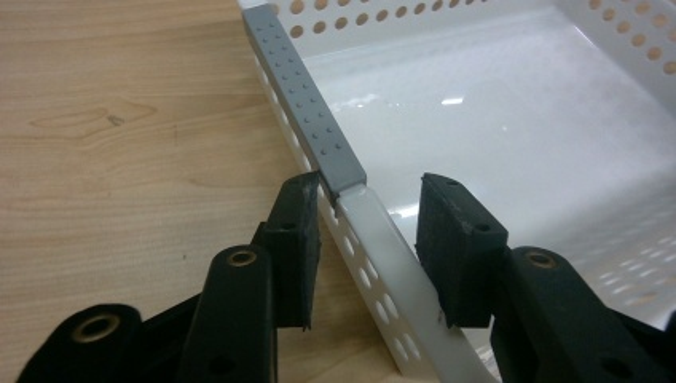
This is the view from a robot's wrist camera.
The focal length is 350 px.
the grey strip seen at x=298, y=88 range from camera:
135 mm.
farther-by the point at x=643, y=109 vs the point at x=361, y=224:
144 mm.
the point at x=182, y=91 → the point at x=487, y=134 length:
187 mm.
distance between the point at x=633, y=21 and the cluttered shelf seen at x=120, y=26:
Not in the image.
